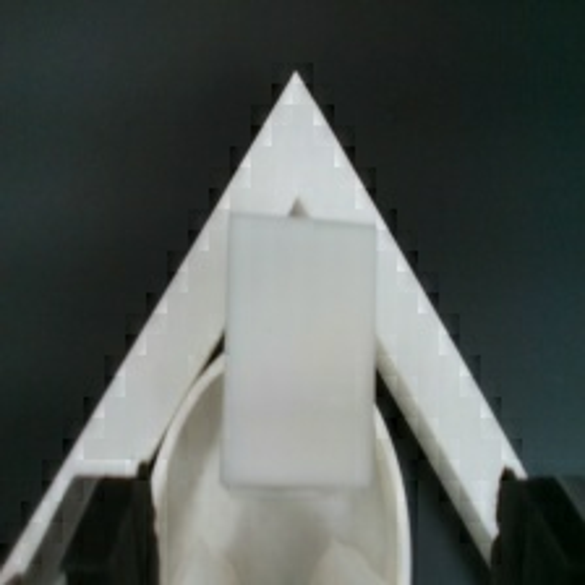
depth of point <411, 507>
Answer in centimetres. 19.2
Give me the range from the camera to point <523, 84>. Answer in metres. 0.205
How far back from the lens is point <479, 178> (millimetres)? 201
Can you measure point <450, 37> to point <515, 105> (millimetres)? 38
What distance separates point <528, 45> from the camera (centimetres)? 20.6
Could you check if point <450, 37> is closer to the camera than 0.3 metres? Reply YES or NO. YES
